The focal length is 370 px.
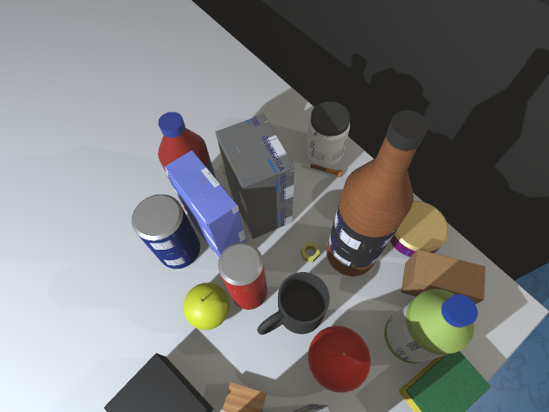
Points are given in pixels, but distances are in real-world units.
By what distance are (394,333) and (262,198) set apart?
240mm

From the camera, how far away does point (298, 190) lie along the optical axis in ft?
2.06

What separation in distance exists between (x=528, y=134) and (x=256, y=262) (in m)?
0.59

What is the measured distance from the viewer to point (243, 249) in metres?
0.44

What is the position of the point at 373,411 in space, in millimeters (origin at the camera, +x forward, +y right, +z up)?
(475, 127, -262)

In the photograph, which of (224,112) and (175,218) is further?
(224,112)

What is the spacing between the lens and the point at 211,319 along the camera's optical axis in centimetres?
48.5

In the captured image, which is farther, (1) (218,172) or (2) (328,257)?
(1) (218,172)

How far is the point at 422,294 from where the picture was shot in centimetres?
42.0

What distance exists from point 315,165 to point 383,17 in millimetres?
404

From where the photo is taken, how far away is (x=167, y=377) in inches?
17.96

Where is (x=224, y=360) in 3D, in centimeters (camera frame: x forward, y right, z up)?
(50.7, -6.8, -21.1)

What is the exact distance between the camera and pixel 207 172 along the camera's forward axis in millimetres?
445

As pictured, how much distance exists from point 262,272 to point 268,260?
13.0 centimetres

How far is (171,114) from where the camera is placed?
456mm

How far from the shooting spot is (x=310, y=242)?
1.917ft

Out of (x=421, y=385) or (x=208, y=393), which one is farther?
(x=208, y=393)
